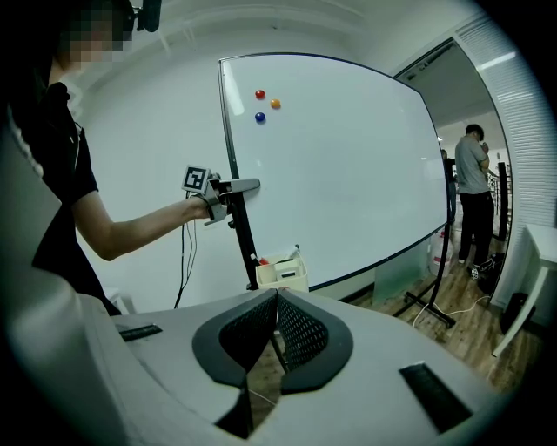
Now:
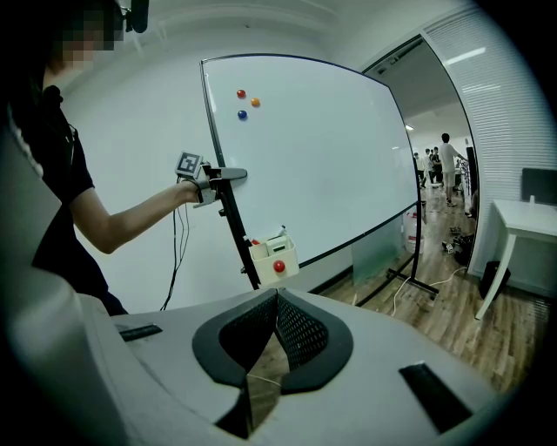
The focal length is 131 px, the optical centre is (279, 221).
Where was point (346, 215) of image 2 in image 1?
[393, 224]
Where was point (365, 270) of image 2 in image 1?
[387, 289]
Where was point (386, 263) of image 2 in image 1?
[409, 284]
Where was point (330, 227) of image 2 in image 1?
[378, 234]
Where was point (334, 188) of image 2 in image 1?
[386, 195]
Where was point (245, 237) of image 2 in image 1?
moved
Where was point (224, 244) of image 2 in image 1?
hidden
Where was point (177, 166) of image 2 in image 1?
moved
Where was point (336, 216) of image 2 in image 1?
[385, 223]
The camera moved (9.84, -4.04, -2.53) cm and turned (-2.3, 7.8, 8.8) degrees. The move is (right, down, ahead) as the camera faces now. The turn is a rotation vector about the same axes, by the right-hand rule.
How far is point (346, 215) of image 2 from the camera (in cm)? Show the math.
Match in image 1: (393, 224)
Lens distortion: too large to triangulate
Depth by eye ≈ 45.6 cm
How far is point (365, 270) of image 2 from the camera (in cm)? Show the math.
Match in image 1: (387, 289)
Lens distortion: too large to triangulate
Depth by eye ≈ 109.2 cm
